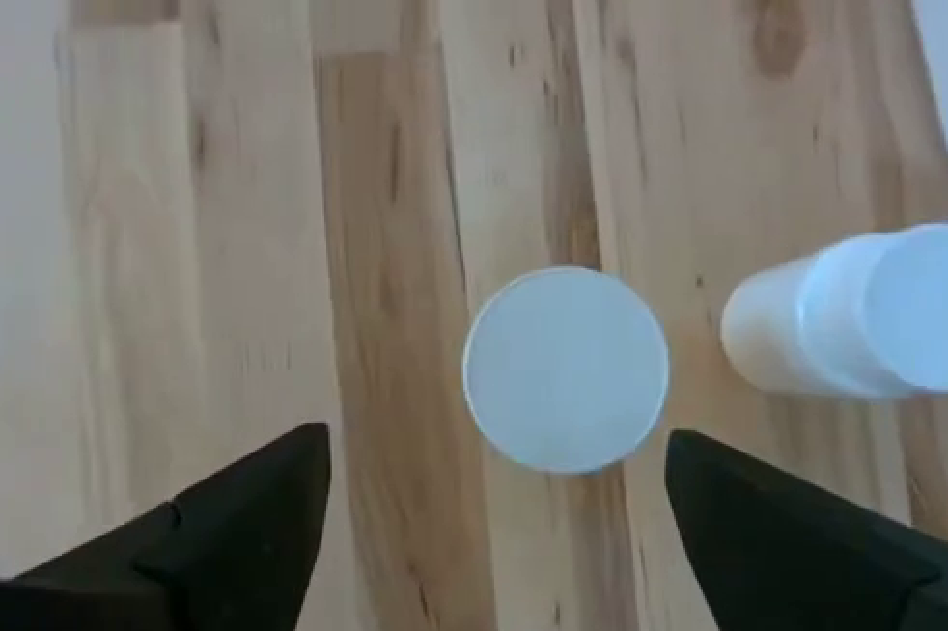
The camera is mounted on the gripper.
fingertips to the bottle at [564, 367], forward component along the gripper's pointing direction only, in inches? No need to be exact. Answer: 1
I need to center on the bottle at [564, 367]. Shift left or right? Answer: right
